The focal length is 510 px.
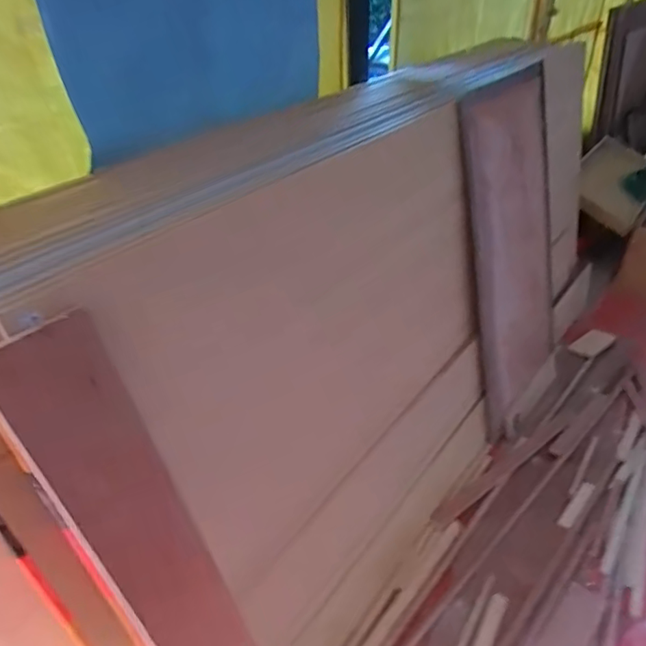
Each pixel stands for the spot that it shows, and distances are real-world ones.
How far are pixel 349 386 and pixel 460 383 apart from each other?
0.536 meters

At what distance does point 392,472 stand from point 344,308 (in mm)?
597

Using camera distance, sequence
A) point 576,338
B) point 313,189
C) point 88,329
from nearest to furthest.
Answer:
point 88,329 < point 313,189 < point 576,338

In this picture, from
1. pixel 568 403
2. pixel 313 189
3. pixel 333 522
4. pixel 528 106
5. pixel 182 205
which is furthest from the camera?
pixel 568 403

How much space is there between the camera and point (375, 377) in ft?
4.456

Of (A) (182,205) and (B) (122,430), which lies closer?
(B) (122,430)

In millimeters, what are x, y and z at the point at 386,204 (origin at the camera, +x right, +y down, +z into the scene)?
(151, -283, 1229)

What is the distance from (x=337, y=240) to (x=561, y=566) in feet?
3.960

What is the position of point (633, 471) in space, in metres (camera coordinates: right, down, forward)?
(1.071, 0.513, 1.763)

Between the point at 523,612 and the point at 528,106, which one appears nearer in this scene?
the point at 523,612

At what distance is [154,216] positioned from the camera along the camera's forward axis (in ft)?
2.718

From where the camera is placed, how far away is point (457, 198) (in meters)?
1.411

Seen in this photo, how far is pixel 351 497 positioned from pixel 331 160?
0.842 metres

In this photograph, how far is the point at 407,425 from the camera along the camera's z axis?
151.5 cm

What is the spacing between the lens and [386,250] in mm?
1275

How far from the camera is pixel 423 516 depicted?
1.608m

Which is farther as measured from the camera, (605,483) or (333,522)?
(605,483)

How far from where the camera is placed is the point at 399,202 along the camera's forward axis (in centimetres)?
126.3

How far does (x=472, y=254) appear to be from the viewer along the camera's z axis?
1.553 meters

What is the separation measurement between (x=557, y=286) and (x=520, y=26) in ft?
3.577

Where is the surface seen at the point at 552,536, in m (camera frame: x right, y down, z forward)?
(0.730, 0.679, 1.622)

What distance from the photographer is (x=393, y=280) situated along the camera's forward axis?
1.315 metres

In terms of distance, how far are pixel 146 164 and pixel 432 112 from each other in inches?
28.95
